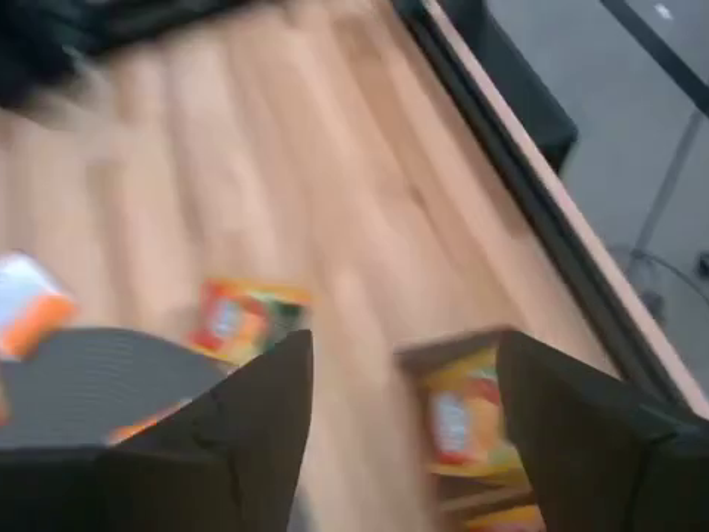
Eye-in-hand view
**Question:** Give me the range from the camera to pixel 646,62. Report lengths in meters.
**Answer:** approximately 1.45 m

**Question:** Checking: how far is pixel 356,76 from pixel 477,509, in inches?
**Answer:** approximately 14 in

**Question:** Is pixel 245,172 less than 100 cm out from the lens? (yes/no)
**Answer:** yes

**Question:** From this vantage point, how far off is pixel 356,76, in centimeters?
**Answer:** approximately 44 cm

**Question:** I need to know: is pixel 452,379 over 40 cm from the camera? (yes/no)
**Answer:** no

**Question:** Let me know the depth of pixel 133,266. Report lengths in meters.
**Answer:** approximately 0.39 m

